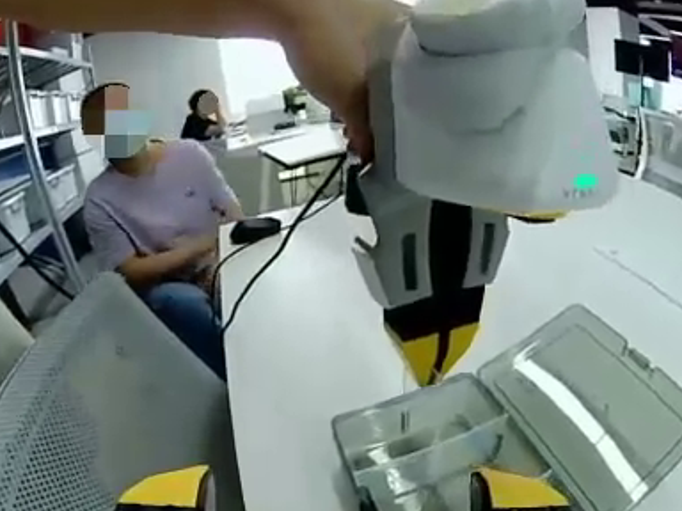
Query: Which is the more faraway one, pixel x=602, y=293 or pixel x=196, y=442? Reply in plain English.
Result: My answer is pixel x=602, y=293.
Query: Can you estimate how far pixel x=624, y=229 is from pixel x=380, y=504? Give it in mm. Reply in plain English.
Result: Just about 686 mm.
Query: checking depth order, pixel x=478, y=102 or pixel x=478, y=220 nearer the camera? Reply in plain English.
Result: That's pixel x=478, y=102.
